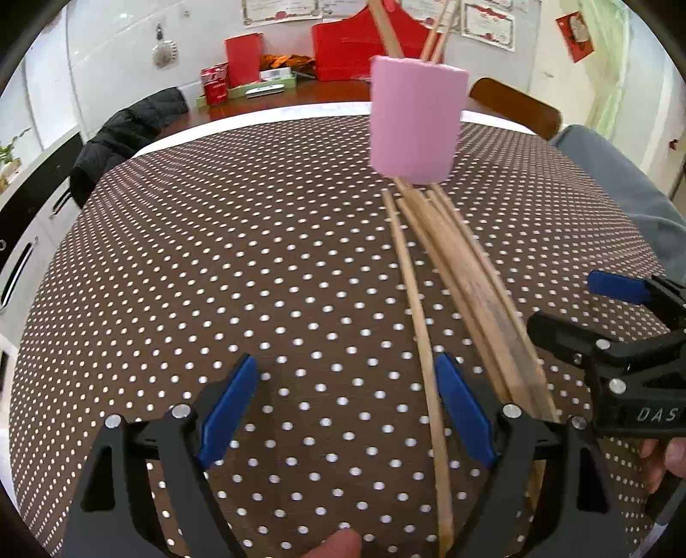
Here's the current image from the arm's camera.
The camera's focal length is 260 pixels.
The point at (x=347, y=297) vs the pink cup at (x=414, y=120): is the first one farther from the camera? No.
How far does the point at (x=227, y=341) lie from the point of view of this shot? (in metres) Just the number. 0.121
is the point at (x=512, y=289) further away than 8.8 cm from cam Yes.
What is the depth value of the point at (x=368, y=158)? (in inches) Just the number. 9.4
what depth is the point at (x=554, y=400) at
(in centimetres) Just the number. 9.4
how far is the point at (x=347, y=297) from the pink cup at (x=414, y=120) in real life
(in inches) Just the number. 5.9
